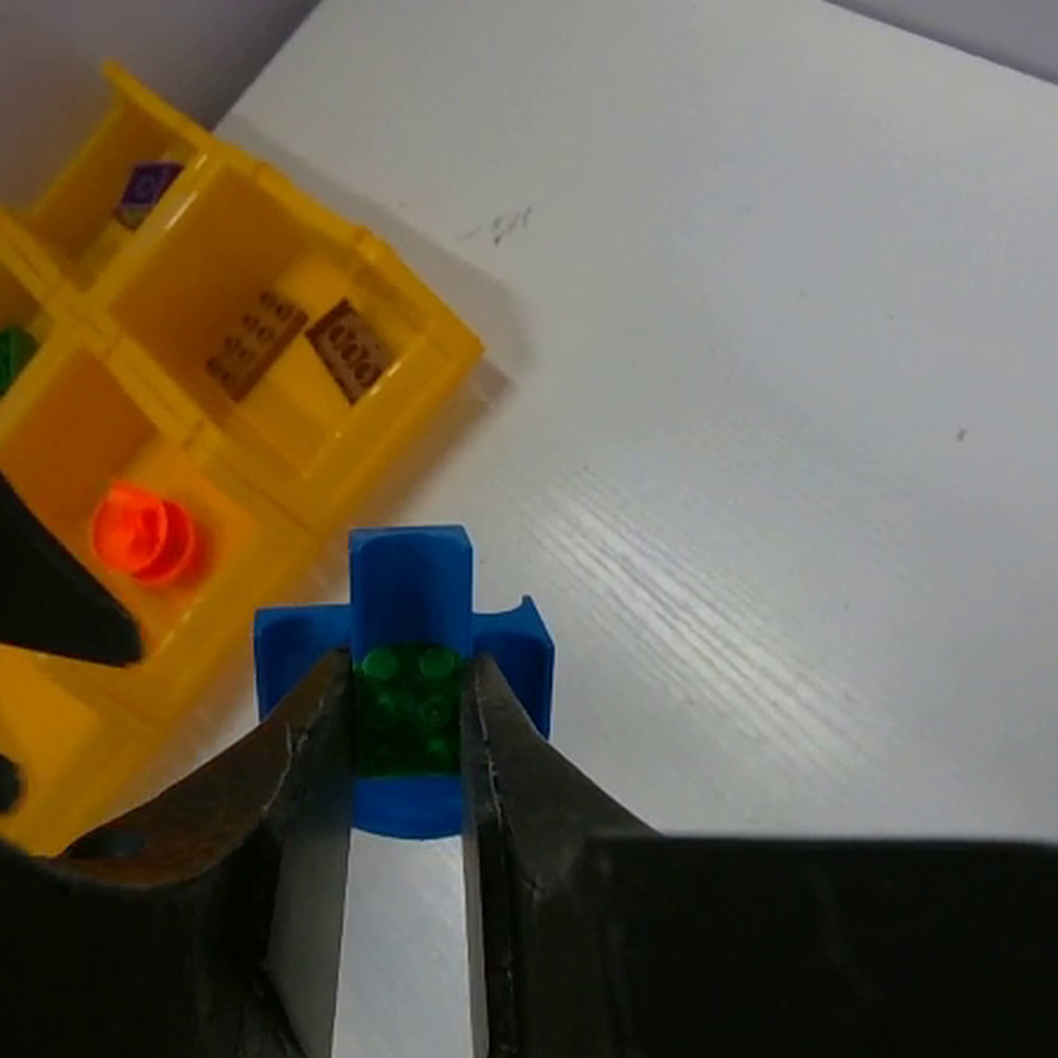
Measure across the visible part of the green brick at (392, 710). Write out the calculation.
True size: about 1.2 cm
Edges: (358, 710), (457, 710)
Apparent size = 457 - 358 = 99 px
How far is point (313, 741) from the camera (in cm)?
10.5
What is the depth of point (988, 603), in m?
0.336
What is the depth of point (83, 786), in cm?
44.7
